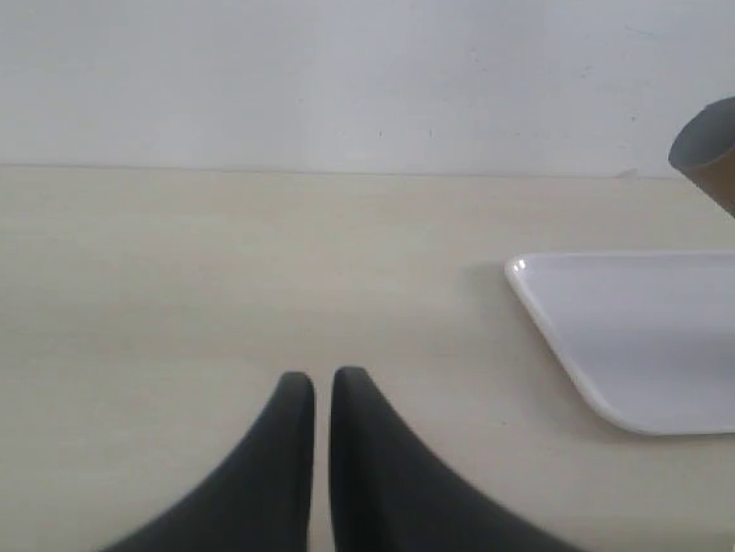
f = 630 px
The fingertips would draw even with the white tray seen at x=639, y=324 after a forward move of 312 mm.
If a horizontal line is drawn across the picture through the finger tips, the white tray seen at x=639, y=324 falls above it.
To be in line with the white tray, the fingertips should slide 224 mm to the right.
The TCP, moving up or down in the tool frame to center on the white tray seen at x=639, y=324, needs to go 119 mm down.
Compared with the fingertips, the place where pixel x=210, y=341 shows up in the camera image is higher.
